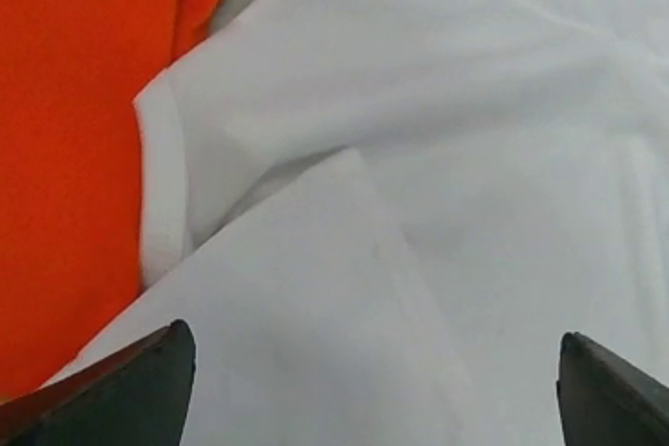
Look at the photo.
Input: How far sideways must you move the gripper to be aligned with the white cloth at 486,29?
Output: Right by 1.7 inches
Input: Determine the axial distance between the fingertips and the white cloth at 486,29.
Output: Approx. 8.5 inches
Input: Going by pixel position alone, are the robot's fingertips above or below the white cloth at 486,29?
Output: Below
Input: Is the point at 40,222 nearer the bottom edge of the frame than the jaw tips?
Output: No
